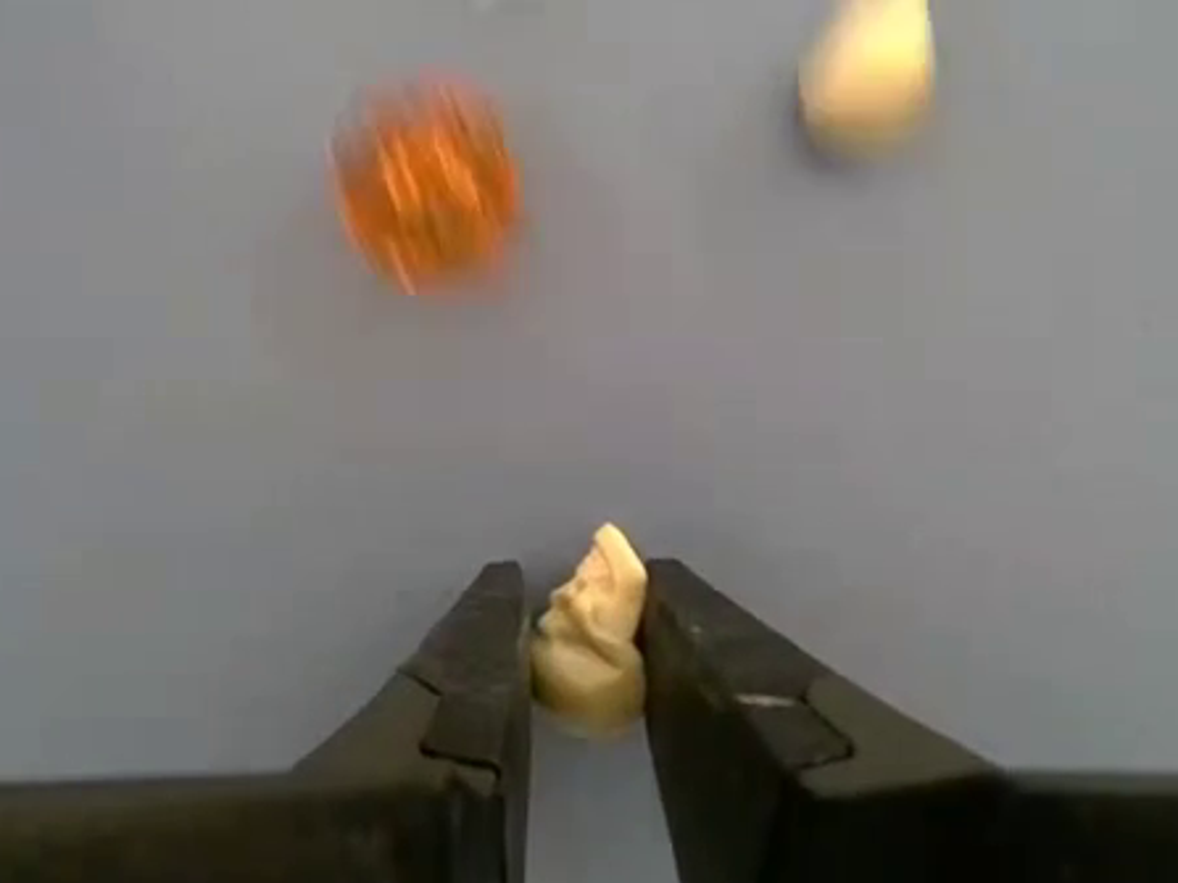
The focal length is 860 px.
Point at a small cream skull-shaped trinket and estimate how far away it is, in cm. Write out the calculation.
Position in the image: (581, 633)
Opposite edges: (586, 731), (590, 539)
Size in pixels = √((590 − 586)² + (731 − 539)²) = 192 px
Physical size ≈ 2.3 cm
Distance from the camera = focal length × physical size ÷ size in pixels = 860 × 2.3 ÷ 192 = 10.3 cm
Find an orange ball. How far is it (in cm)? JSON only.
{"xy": [425, 180], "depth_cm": 10.9}
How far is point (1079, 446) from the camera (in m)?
0.119
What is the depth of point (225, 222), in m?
0.118
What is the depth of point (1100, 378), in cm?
12.0
